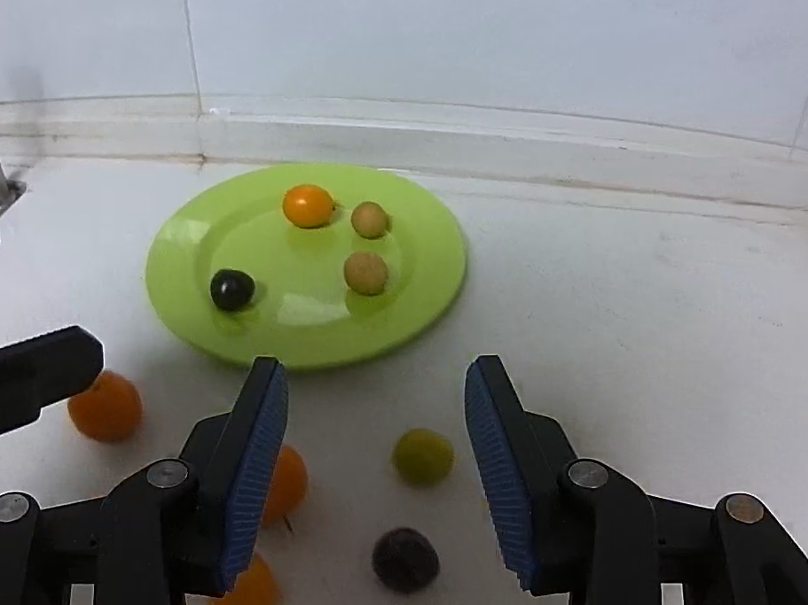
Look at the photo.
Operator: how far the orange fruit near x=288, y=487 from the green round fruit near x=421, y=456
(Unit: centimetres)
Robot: roughly 6.4 centimeters
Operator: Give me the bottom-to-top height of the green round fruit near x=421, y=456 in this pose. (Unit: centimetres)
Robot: roughly 2.4 centimeters
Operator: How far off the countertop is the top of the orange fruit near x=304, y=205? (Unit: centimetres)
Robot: roughly 3.3 centimeters
